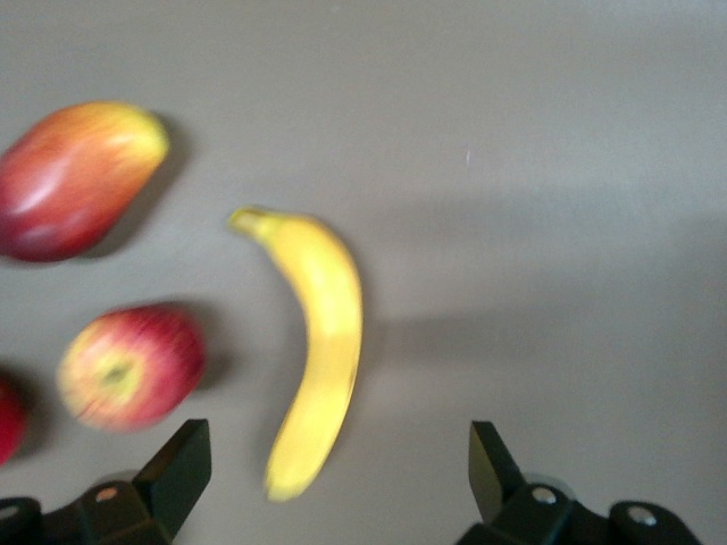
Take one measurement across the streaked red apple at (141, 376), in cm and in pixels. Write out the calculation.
Physical size ≈ 6.5 cm
Edges: (89, 324), (173, 408)
Apparent size = √((173 - 89)² + (408 - 324)²) = 119 px
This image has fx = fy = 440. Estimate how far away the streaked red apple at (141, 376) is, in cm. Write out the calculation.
Depth = focal length · physical size / apparent size = 440 · 6.5 / 119 = 24.0 cm
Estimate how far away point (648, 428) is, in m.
0.320
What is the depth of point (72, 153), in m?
0.233
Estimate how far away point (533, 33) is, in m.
0.290
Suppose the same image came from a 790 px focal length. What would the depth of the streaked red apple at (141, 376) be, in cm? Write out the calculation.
Depth = focal length · physical size / apparent size = 790 · 6.5 / 119 = 43.2 cm
